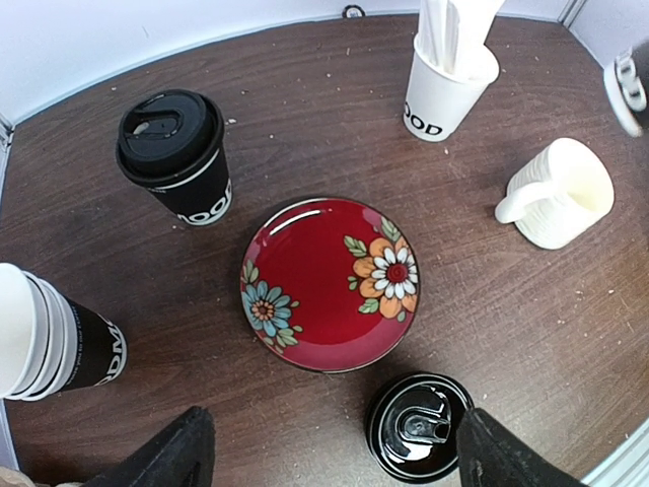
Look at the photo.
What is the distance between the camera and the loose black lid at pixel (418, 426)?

Estimated at 24.3 cm.

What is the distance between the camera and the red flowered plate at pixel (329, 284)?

Estimated at 30.3 cm.

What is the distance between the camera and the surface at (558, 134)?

Estimated at 40.0 cm.

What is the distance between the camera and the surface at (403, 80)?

Estimated at 40.5 cm.

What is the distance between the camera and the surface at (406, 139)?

Estimated at 37.1 cm.

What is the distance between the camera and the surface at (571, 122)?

Estimated at 41.4 cm.

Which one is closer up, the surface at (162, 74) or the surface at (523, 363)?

The surface at (523, 363) sits closer.

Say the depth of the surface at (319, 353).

Close to 27.7 cm.

